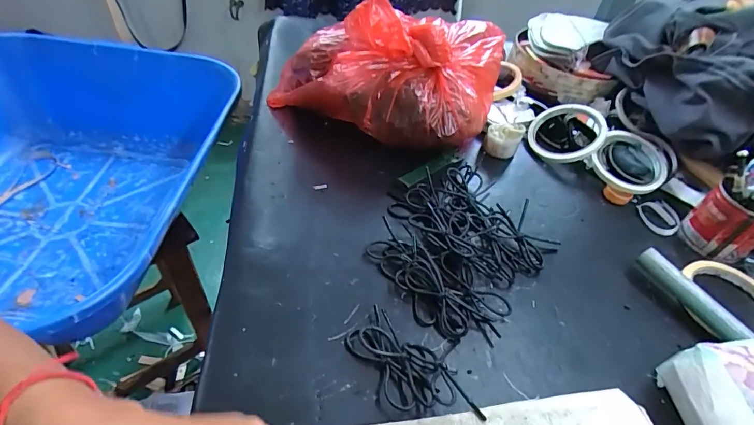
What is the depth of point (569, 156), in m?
0.520
